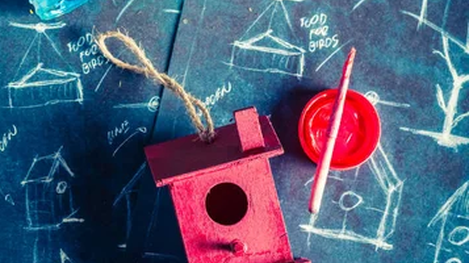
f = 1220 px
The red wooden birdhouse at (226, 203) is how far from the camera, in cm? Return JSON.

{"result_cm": 65.0}

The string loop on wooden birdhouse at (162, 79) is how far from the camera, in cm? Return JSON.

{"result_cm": 63.9}

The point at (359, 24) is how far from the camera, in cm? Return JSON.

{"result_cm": 67.7}

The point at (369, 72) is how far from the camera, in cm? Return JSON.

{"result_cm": 67.5}

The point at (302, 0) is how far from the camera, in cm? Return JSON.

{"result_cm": 67.6}

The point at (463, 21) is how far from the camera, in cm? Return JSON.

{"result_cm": 68.1}

